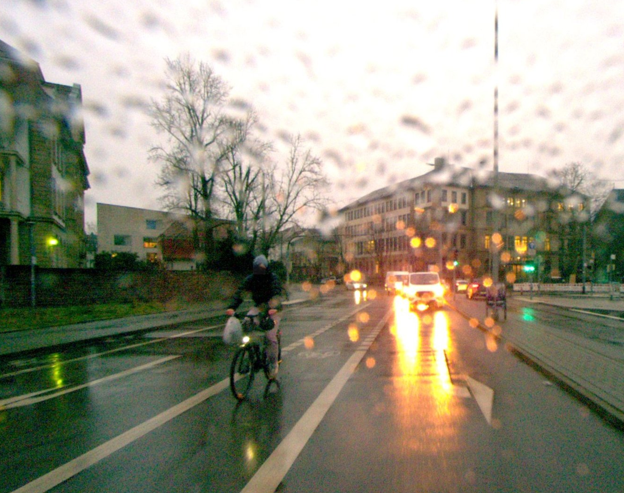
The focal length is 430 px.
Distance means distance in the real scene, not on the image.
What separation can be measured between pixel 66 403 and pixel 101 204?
8910 centimetres

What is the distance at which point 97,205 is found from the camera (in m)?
89.5

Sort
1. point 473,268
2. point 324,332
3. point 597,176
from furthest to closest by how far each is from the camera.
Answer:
point 473,268, point 597,176, point 324,332

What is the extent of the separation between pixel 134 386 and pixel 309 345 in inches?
182

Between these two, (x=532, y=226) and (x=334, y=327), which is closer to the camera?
(x=334, y=327)

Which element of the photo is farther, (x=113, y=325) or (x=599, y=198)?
(x=599, y=198)

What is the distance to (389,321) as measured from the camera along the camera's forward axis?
16.7 meters

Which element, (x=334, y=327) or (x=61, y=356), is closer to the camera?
(x=61, y=356)

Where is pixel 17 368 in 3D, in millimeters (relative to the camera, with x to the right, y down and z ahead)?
(-5924, 2637, 10482)

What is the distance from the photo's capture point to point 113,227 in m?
89.8

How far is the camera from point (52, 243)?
39.8 metres

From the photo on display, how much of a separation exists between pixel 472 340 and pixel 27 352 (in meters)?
10.8

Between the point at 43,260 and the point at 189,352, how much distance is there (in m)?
32.8

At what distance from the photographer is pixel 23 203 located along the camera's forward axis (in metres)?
39.3

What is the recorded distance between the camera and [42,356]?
1186 centimetres

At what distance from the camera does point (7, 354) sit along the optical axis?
11.6 meters

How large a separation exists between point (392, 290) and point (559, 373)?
39.8 m

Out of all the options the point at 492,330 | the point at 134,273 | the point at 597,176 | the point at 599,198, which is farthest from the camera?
the point at 597,176

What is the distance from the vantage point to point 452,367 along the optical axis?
295 inches

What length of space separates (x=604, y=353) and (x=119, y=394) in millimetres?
9083

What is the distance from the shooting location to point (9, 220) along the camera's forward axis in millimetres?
38849

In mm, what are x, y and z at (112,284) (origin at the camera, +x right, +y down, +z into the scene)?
(-11703, 2553, 30064)

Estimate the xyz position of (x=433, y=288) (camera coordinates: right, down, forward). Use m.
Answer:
(6.68, 2.21, 22.05)
